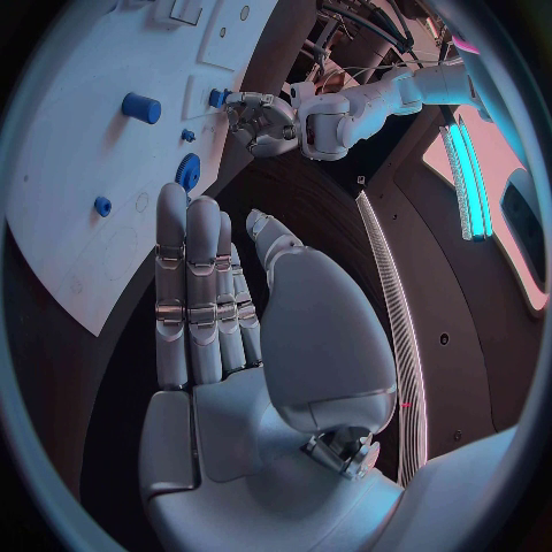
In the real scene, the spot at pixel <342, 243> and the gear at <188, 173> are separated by 1.725 m, point to point.
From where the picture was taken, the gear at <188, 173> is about 0.215 m away.
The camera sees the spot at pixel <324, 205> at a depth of 1.809 m.
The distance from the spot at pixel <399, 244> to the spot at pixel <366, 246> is 0.500 m.
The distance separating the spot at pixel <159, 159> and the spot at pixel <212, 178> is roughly 0.226 m.
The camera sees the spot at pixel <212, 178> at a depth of 0.359 m.
